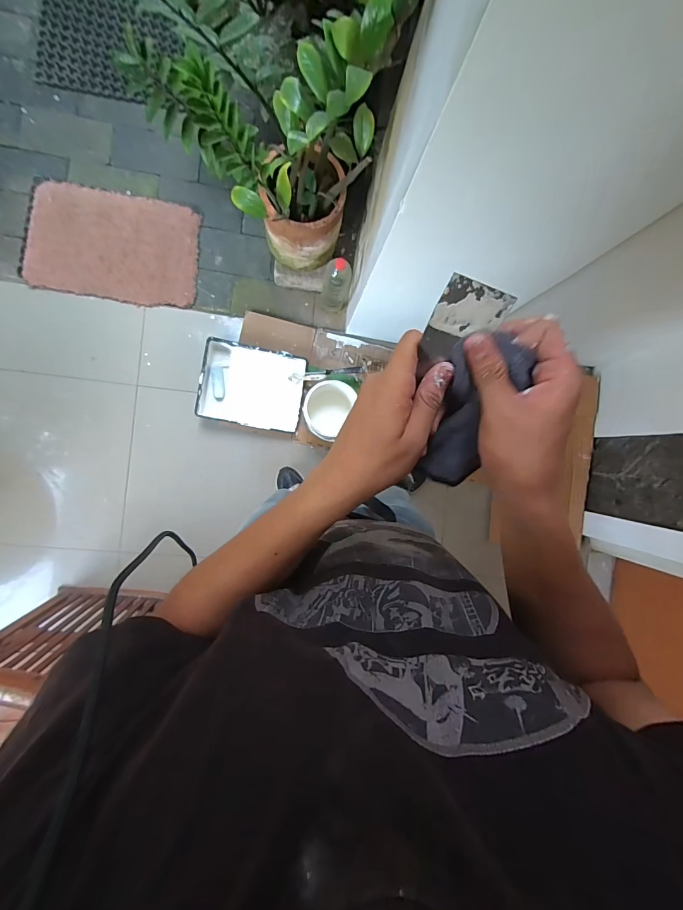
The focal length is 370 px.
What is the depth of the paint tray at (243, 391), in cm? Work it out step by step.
Edges: (199, 377), (302, 399)
Physical span ≈ 37.8 cm
Span in pixels = √((302 − 199)² + (399 − 377)²) = 105 px
Depth = focal length × physical span / span in pixels = 370 × 37.8 / 105 = 133.2 cm
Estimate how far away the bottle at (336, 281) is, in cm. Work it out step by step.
Edges: (341, 257), (331, 312)
Physical span ≈ 19.0 cm
Span in pixels = √((341 − 331)² + (312 − 257)²) = 56 px
Depth = focal length × physical span / span in pixels = 370 × 19.0 / 56 = 125.5 cm
